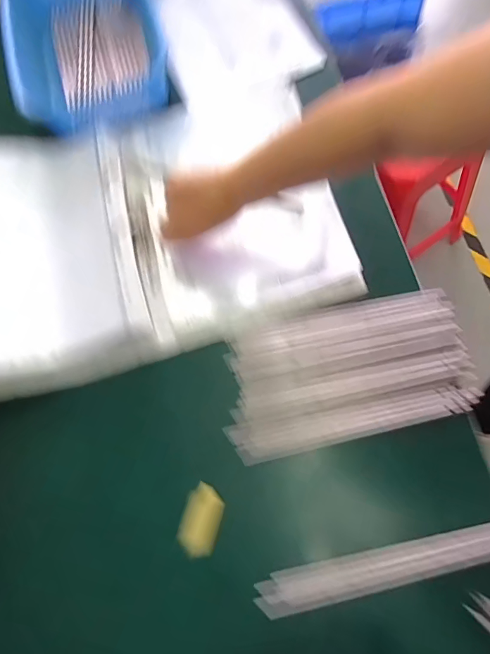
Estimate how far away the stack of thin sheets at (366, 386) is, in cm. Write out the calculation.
Endpoints: (225, 428), (473, 367)
True size ≈ 29.1 cm
Size in the image = sqrt((473 - 225)^2 + (428 - 367)^2) = 255 px
Focal length ≈ 430 px
Distance = focal length * true size / size in the image = 430 * 29.1 / 255 = 49.1 cm
